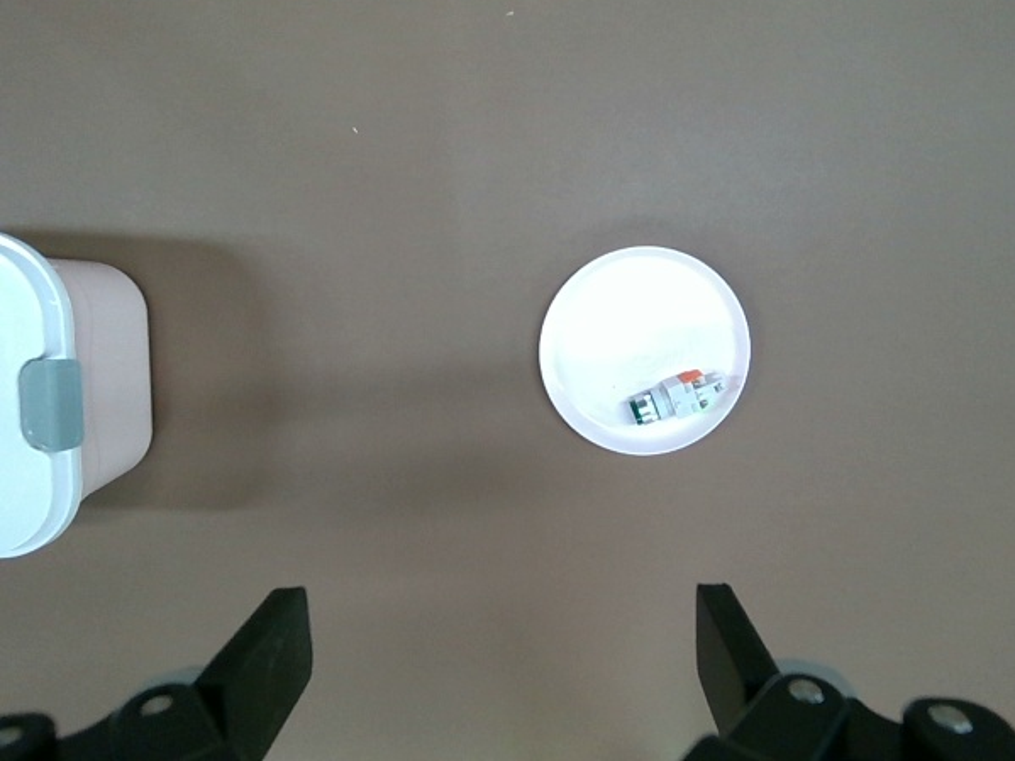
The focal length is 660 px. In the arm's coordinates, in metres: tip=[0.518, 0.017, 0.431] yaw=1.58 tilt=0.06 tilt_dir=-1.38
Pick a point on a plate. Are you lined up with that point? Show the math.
Plate: pixel (646, 316)
Where the gripper would land: (556, 362)
Gap right in the picture ≈ 0.081 m
Gap up in the picture ≈ 0.040 m
Picture right, in the arm's axes = (cos(yaw), sin(yaw)) = (cos(1.58), sin(1.58)) = (-0.009, 1.000)
Picture up, in the arm's axes = (-sin(yaw), cos(yaw)) = (-1.000, -0.009)
Move = gap right · picture right + gap up · picture up = 0.081 · (-0.009, 1.000) + 0.040 · (-1.000, -0.009) = (-0.041, 0.081) m
Goal = tip + move = (0.518, 0.017) + (-0.041, 0.081) = (0.477, 0.098) m
Length of the move = √((-0.041)² + 0.081²) = 0.091 m
Lined up (within 0.02 m)? 0.091 ≥ 0.02, so no
